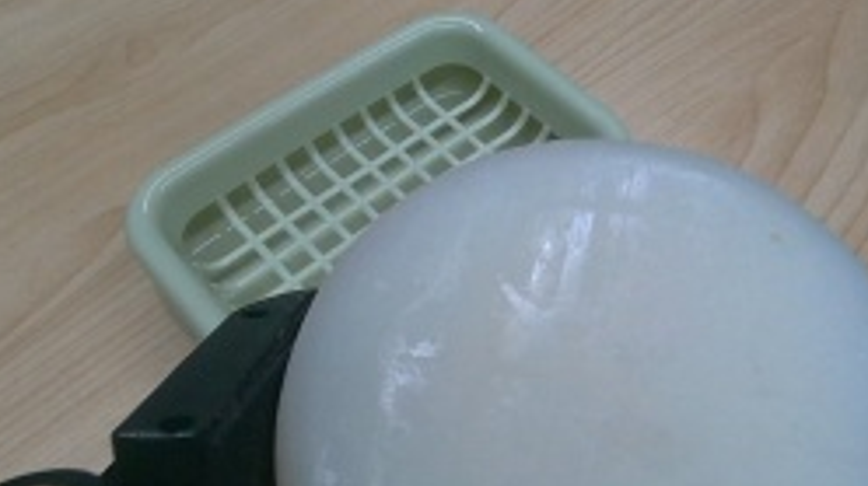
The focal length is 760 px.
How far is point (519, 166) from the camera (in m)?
0.08
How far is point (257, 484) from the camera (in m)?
0.07
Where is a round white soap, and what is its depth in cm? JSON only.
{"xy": [603, 438], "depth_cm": 6.7}
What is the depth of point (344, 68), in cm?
21.9
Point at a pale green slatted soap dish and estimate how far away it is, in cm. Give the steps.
Pixel: (288, 176)
Opposite edges: (142, 259), (547, 66)
Size in pixels = √((547 - 142)² + (259 - 66)²) = 449 px
Physical size ≈ 12.1 cm
Distance from the camera = focal length · physical size / size in pixels = 760 · 12.1 / 449 = 20.5 cm
